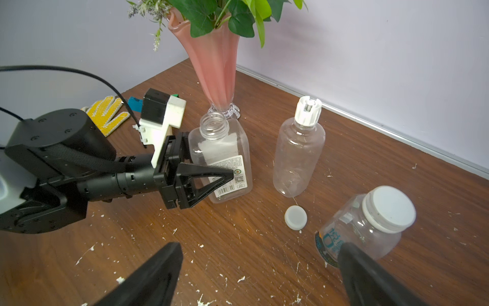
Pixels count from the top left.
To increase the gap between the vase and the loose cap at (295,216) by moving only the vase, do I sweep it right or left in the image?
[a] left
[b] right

[a]

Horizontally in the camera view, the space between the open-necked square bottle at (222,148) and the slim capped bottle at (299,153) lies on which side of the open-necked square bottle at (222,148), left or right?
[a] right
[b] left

[a]

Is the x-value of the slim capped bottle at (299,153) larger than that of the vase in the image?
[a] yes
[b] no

[a]

